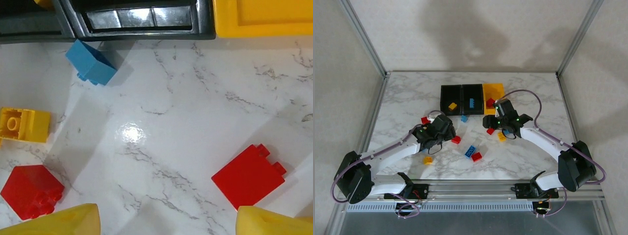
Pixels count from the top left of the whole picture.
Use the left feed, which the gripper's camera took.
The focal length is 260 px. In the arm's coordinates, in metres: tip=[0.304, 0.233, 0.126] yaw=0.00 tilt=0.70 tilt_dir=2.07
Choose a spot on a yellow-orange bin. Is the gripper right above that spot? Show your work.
Yellow-orange bin: pixel (286, 9)
Where the gripper would land: (221, 191)
Offset right in the picture ~ 0.048 m
Offset up in the picture ~ 0.111 m
Picture right, in the arm's axes = (cos(yaw), sin(yaw)) = (cos(0.00), sin(0.00)) = (1.000, 0.000)
Picture up, in the arm's axes = (-sin(yaw), cos(yaw)) = (0.000, 1.000)
Move = offset right * picture right + offset up * picture up = 0.048 * (1.000, 0.000) + 0.111 * (0.000, 1.000) = (0.048, 0.111) m
Goal = tip + move = (0.304, 0.233) + (0.048, 0.111) = (0.352, 0.344) m
Distance to move = sqrt(0.048**2 + 0.111**2) = 0.121 m
Lined up (within 0.02 m)? 0.121 >= 0.02, so no
